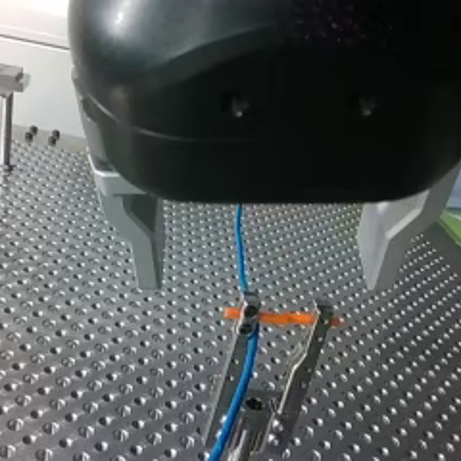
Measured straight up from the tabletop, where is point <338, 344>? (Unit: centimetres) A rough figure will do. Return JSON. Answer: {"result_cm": 0}
